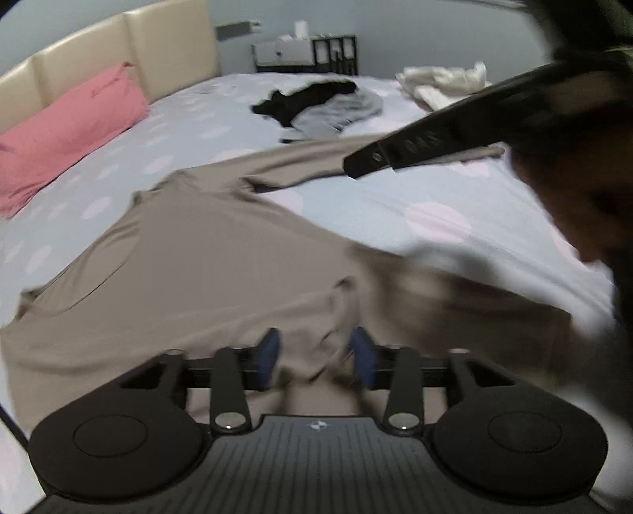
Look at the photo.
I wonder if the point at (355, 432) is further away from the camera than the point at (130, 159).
No

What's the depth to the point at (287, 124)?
51.4 cm

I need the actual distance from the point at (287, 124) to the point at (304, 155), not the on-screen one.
17.1 cm

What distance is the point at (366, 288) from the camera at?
23.2 cm

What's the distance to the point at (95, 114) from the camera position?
74.2 cm

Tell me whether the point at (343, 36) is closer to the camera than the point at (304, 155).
No

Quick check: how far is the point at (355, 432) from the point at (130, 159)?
73.1 cm

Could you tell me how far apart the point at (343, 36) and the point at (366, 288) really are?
169.1 cm

